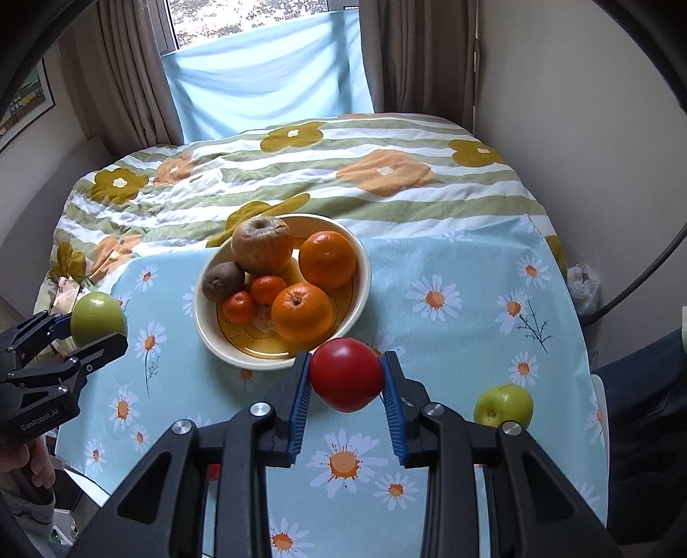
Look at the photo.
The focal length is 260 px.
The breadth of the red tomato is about 1.1 inches.
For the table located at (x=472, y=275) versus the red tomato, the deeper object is the table.
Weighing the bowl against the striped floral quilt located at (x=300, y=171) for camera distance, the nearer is the bowl.
